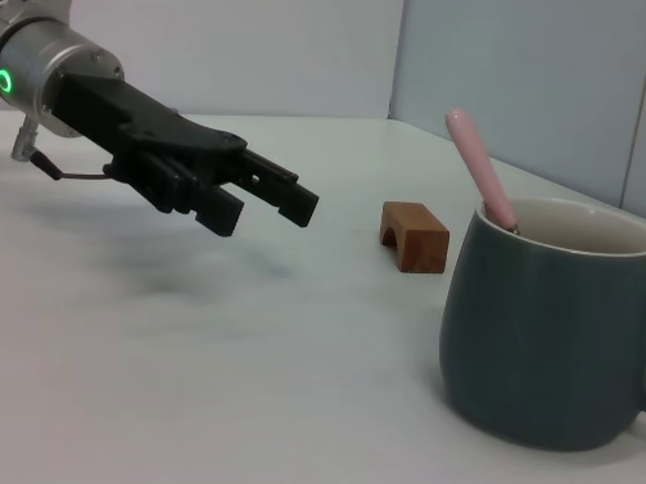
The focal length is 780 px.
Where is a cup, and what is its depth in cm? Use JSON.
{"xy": [551, 324], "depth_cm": 29.6}
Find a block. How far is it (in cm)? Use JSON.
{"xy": [420, 239], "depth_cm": 48.8}
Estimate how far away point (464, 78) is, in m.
0.897
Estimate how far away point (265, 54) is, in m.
0.922
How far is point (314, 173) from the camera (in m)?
0.701
